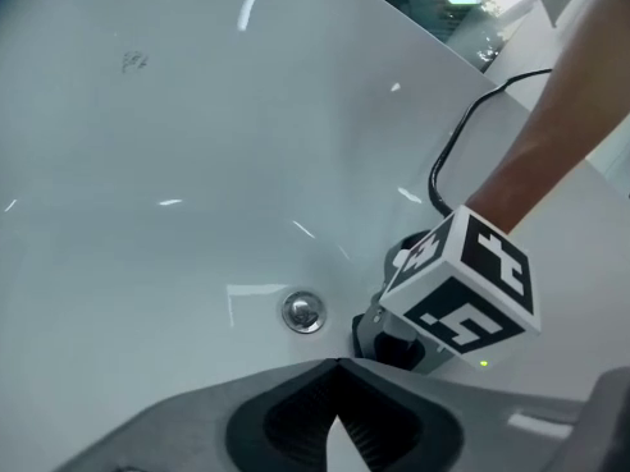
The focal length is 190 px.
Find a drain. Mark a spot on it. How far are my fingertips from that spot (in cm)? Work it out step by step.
Where the fingertips would meet: pixel (353, 355), depth ≈ 11.0 cm
Drain: pixel (302, 314), depth ≈ 28.3 cm
Ahead = object depth − fingertip depth = 28.3 − 11.0 = 17.3 cm
Right of the fingertips ≈ -6.4 cm
Down from the fingertips ≈ 1.8 cm
Straight-line distance = √(ahead² + right² + down²) = √(17.3² + (-6.4)² + 1.8²) = 18.5 cm
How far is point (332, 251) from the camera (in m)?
0.316
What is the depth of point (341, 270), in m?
0.312
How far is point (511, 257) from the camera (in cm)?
9.4
